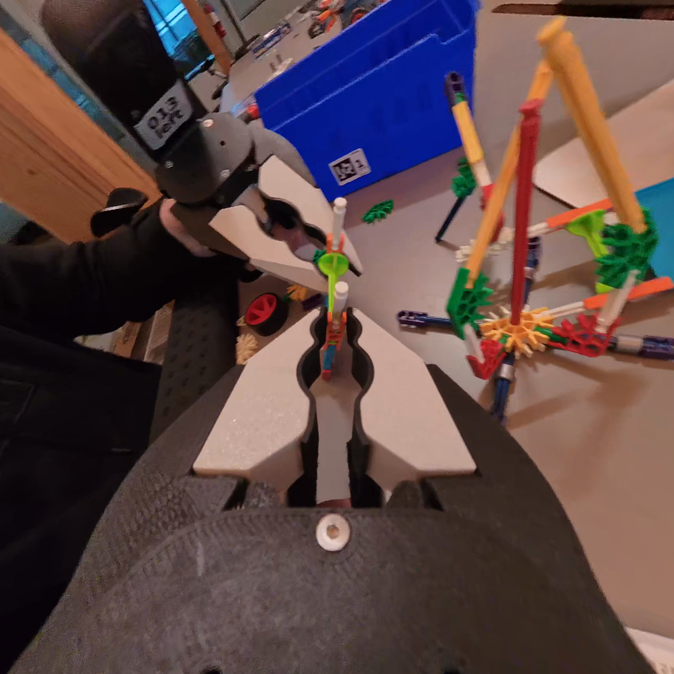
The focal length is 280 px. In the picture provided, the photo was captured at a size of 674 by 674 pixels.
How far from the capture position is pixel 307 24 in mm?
1274

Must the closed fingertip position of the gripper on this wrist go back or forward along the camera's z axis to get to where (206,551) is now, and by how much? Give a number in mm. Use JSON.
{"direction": "back", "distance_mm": 106}

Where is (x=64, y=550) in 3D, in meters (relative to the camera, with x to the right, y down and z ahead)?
(-0.227, 0.178, 0.236)

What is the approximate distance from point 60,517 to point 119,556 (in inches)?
11.71

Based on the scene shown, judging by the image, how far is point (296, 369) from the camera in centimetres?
9.1

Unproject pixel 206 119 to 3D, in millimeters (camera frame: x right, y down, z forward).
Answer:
(-93, -154, 200)

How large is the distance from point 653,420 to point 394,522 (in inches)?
6.46

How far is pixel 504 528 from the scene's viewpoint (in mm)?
54

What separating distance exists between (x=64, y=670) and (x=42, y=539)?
11.88 inches

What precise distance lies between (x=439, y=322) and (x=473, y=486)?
0.16 meters

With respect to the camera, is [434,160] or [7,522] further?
[434,160]

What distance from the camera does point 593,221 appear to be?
0.16 m

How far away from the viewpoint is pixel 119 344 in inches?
80.85

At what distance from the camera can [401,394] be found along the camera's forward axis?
83mm

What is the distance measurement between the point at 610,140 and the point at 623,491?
0.14 meters

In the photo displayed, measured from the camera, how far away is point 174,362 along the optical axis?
0.998 ft

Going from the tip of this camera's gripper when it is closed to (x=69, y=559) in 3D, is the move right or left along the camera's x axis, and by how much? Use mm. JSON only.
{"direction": "left", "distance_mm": 225}

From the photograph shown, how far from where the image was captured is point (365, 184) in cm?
34.9

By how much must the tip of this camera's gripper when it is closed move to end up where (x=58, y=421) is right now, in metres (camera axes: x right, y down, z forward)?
(-0.259, 0.093, 0.110)

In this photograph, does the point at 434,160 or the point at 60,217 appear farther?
the point at 60,217

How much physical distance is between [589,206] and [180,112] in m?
0.26

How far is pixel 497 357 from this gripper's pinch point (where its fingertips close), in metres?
0.10

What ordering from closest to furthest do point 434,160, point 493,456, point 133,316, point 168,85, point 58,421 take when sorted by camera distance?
point 493,456
point 168,85
point 58,421
point 434,160
point 133,316

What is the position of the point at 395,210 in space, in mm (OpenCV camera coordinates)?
(63, -135, 303)

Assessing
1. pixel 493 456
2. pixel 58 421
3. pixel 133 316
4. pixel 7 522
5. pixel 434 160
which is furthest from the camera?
pixel 133 316

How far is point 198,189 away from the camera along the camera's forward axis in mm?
193
